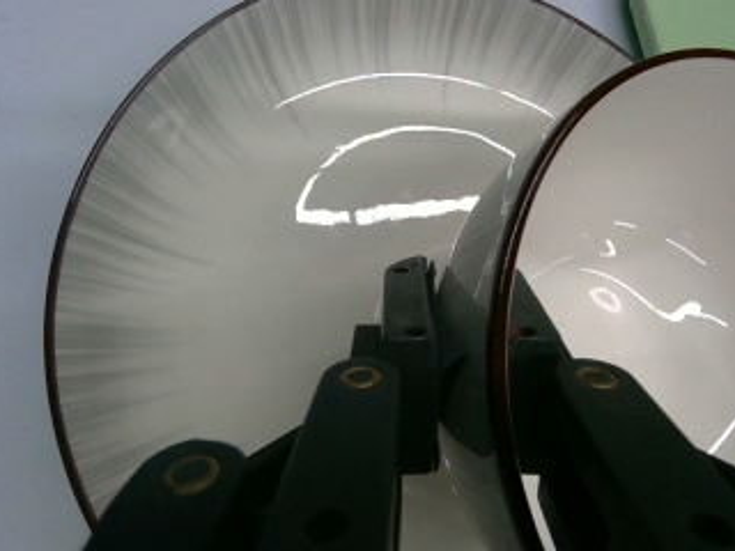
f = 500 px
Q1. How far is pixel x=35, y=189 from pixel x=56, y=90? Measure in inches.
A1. 1.1 in

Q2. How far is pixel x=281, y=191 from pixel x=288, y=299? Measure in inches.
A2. 1.2 in

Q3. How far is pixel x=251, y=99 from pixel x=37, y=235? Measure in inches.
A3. 2.5 in

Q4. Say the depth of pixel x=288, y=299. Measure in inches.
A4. 5.4 in

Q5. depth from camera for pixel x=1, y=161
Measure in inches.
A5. 5.3 in

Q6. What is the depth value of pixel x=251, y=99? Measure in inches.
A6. 5.3 in

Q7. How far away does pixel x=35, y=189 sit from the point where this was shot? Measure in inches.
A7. 5.3 in

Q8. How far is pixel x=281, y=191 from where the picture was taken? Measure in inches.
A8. 5.5 in

